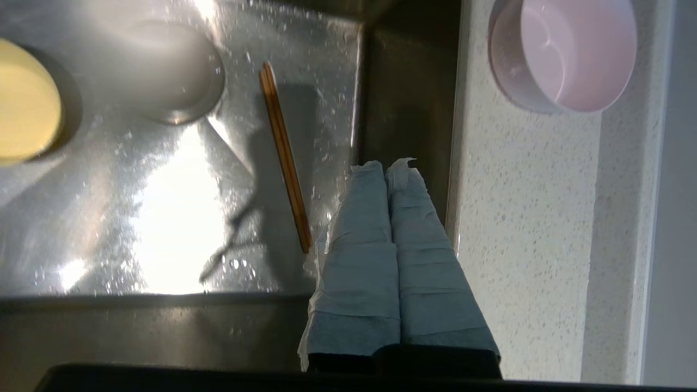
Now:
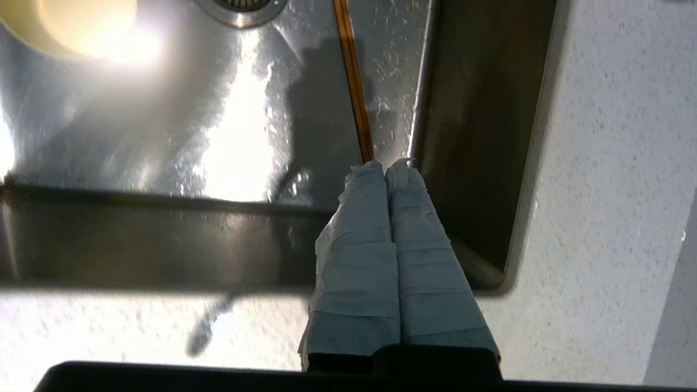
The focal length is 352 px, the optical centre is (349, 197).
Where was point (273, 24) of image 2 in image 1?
[206, 118]
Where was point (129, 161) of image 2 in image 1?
[48, 262]
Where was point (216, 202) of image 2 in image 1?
[148, 298]
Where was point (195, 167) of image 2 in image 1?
[123, 263]
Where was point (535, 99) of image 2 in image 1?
[444, 196]
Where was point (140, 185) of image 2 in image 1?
[60, 287]
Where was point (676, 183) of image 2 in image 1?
[572, 260]
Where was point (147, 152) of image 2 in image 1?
[71, 249]
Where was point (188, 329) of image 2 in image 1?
out of view
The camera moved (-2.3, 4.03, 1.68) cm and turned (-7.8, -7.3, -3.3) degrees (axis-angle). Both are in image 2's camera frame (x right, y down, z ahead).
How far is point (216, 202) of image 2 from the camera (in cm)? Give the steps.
Same point in image 1: (148, 298)
Lens distortion: small
Without the rotation = (148, 298) rotated by (7.8, 7.3, 3.3) degrees = (204, 234)
Shift in y = 234 - 202 = 32 px
Pixels from centre = 234 - 197 = 37 px
Depth = (focal length × move down - pixels from centre × move ahead) / shift = (352 × 4.03 - 37 × 1.68) / 32 = (1418.56 - 62.16) / 32 = 1356.4 / 32 = 42.4 cm
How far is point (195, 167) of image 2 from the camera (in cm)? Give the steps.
Same point in image 1: (123, 263)
Lens distortion: small
Without the rotation = (123, 263) rotated by (7.8, 7.3, 3.3) degrees = (183, 201)
Shift in y = 201 - 167 = 34 px
Pixels from centre = 201 - 197 = 4 px
Depth = (focal length × move down - pixels from centre × move ahead) / shift = (352 × 4.03 - 4 × 1.68) / 34 = (1418.56 - 6.72) / 34 = 1411.84 / 34 = 41.5 cm
